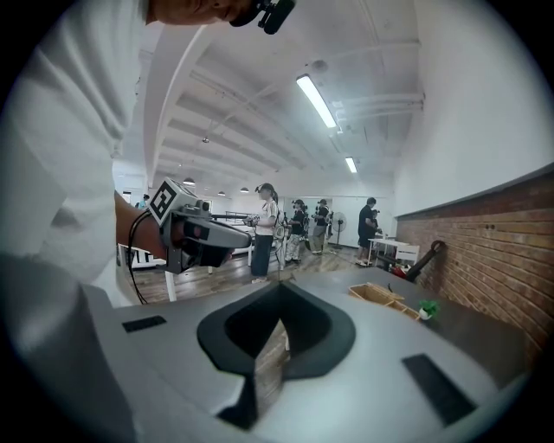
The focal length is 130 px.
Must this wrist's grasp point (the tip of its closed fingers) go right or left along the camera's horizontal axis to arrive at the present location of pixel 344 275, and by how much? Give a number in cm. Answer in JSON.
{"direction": "right", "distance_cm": 47.8}

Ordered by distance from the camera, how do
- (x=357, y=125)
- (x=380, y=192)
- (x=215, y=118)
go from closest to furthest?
(x=357, y=125) < (x=215, y=118) < (x=380, y=192)

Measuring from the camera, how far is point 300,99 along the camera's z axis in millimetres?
2106

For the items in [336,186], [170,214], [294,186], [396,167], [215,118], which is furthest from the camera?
[294,186]

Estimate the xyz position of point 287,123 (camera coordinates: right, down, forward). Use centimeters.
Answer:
(16.4, -248.9, 296.7)

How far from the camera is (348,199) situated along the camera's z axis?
529.9cm

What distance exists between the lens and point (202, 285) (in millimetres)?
1721

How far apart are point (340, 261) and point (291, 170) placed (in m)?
5.100

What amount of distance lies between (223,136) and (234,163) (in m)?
1.631

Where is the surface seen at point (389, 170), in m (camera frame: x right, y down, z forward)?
(4.147, -1.826, 3.986)

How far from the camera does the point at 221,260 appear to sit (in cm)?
22.3

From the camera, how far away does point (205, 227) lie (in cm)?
18.2

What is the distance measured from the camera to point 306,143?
386.4 cm

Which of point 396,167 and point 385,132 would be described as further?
point 396,167

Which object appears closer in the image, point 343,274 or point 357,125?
point 343,274

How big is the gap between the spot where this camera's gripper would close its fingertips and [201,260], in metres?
0.185

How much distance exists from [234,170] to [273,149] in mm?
2544

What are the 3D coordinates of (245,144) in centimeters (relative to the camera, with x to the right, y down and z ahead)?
(-140.6, -290.4, 458.9)

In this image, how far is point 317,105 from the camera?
1.653 m

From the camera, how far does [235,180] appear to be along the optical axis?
608.5 cm

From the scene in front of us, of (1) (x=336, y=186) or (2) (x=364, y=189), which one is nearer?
(2) (x=364, y=189)

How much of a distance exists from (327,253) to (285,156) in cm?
418.1

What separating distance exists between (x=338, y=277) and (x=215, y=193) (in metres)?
6.483

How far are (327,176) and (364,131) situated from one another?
383.0cm

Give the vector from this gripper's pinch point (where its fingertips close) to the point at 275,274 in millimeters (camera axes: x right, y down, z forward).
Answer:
(-109, 1072, 2378)

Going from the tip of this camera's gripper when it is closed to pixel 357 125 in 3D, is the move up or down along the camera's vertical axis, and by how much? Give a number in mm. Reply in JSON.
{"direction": "up", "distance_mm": 1877}

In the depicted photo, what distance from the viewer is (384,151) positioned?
2.926m
